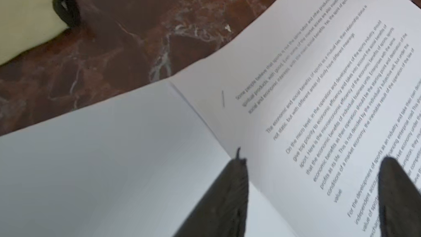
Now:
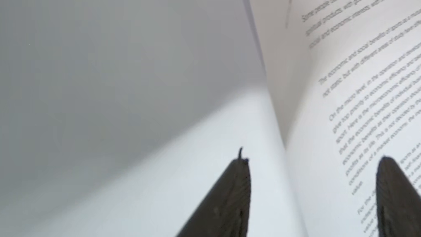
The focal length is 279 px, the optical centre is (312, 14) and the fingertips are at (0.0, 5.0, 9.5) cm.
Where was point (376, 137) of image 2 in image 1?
[339, 151]
